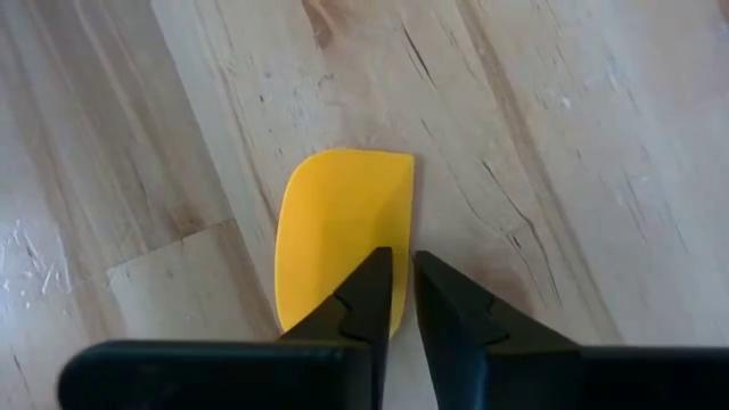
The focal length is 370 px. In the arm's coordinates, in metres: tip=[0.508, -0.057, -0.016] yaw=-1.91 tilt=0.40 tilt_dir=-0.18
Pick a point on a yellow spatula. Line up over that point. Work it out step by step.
Yellow spatula: pixel (340, 232)
Going straight down, the gripper lands at: (401, 272)
Error right in the picture ≈ -0.017 m
Error up in the picture ≈ 0.012 m
Picture right, in the arm's axes = (cos(yaw), sin(yaw)) = (cos(-1.91), sin(-1.91)) = (-0.333, -0.943)
Picture up, in the arm's axes = (-sin(yaw), cos(yaw)) = (0.943, -0.333)
Move = error right · picture right + error up · picture up = -0.017 · (-0.333, -0.943) + 0.012 · (0.943, -0.333) = (0.017, 0.012) m
Target = tip + move = (0.508, -0.057) + (0.017, 0.012) = (0.525, -0.045) m
Distance to move = √(0.017² + 0.012²) = 0.021 m
Lined up before the move (within 0.02 m)? 0.021 ≥ 0.02, so no
